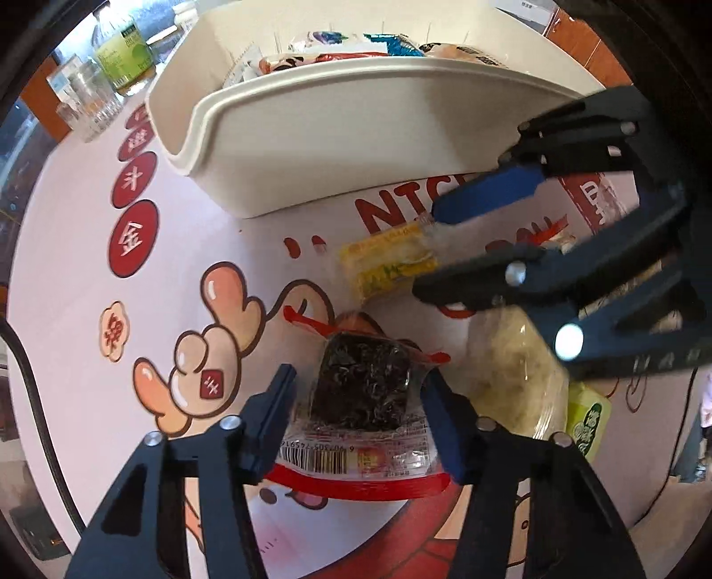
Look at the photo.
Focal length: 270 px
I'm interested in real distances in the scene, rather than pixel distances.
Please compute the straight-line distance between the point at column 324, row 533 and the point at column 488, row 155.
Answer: 23 cm.
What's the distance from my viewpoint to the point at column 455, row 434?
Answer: 7 cm.
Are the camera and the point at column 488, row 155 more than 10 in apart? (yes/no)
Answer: No.
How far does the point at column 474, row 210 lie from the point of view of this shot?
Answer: 12 cm.
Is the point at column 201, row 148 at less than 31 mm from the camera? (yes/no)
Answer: No.
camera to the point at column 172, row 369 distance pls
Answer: 12 cm.
